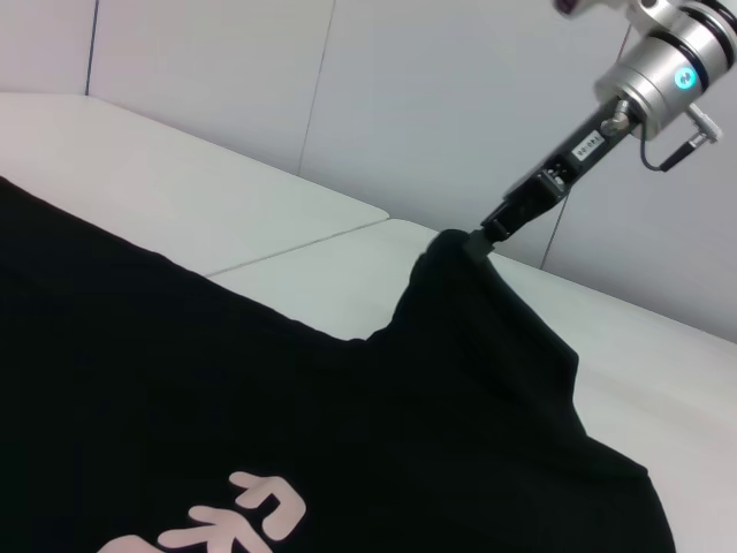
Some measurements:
Question: Quick one: depth of point (572,504), in meters?
Answer: 0.413 m or so.

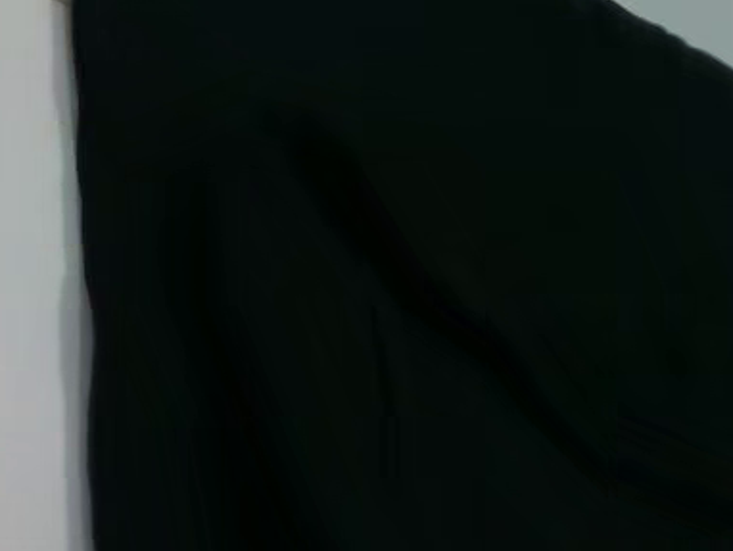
Question: Quick one: depth of the shirt seen at (517,379), in meters?
Answer: 0.327 m or so.

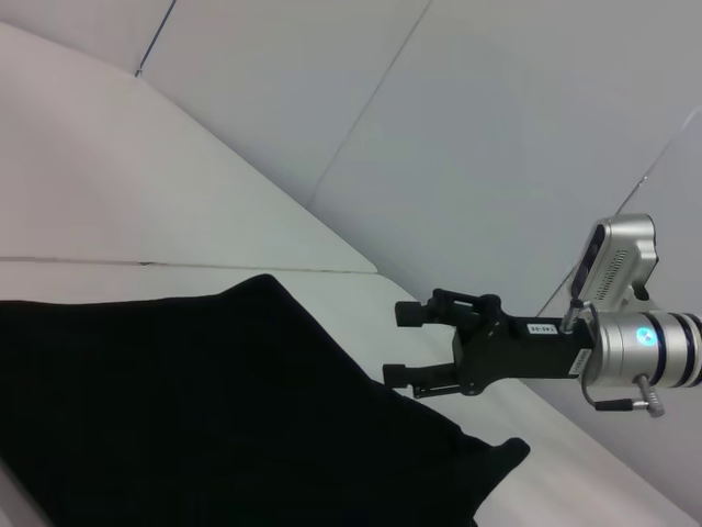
Question: Quick one: depth of the shirt seen at (221,407), in meters?
Answer: 0.401 m or so.

